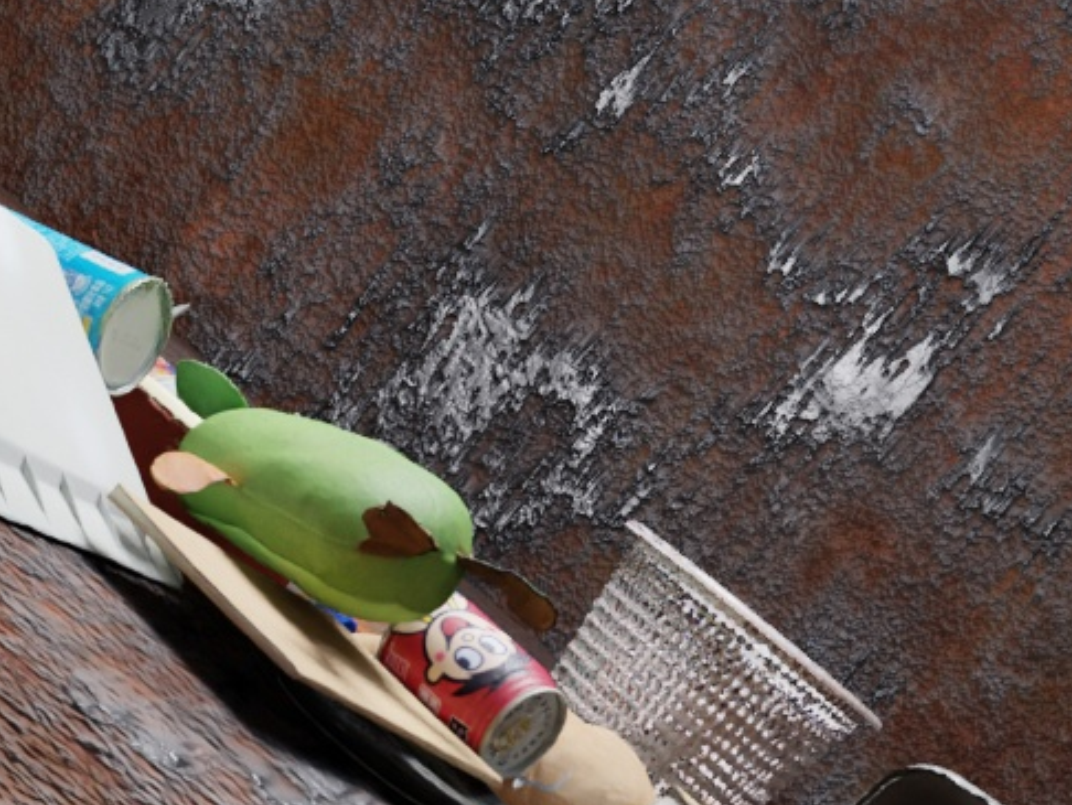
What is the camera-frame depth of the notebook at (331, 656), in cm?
99.4
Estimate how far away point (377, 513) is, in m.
1.02
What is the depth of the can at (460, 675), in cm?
109.9
